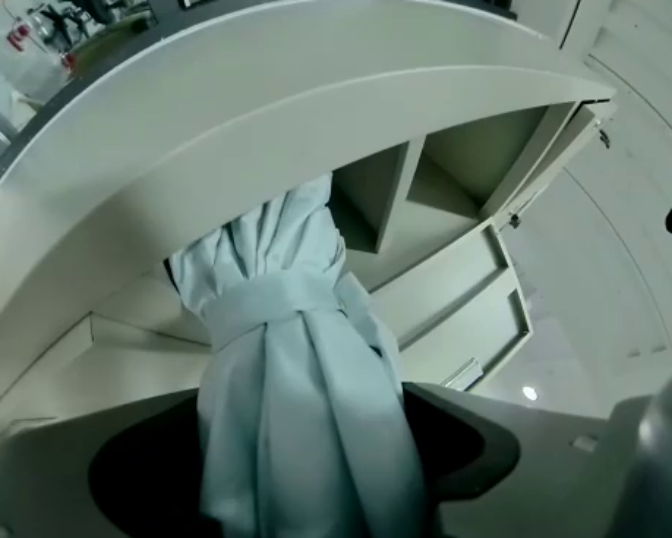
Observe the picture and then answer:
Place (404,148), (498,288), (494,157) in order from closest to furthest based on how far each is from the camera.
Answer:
1. (404,148)
2. (494,157)
3. (498,288)

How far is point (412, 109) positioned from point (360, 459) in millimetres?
122

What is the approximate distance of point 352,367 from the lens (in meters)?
0.078

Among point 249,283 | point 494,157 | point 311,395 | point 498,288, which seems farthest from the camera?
point 498,288

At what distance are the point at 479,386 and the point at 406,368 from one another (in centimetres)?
15.8

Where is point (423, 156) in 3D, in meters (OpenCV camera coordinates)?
(0.198, -0.252, 0.457)

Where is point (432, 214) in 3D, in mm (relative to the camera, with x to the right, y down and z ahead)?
(176, -99, 387)

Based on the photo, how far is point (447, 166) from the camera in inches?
16.40

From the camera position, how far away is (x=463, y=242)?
364mm

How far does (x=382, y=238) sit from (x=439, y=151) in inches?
10.36

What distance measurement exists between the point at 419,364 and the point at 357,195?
11.08 inches

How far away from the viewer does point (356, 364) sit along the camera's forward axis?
80mm

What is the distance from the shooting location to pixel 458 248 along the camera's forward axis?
0.361 meters

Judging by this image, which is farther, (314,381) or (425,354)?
(425,354)

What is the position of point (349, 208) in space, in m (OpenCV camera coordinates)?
(0.024, -0.105, 0.383)

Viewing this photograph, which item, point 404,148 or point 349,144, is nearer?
point 349,144

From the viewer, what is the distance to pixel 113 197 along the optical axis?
3.8 cm

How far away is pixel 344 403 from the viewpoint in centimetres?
6.8

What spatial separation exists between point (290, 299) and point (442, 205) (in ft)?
1.306

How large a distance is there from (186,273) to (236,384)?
0.196 ft

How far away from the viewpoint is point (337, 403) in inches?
2.67

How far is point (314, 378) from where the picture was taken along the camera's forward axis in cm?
7.5

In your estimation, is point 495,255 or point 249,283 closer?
point 249,283
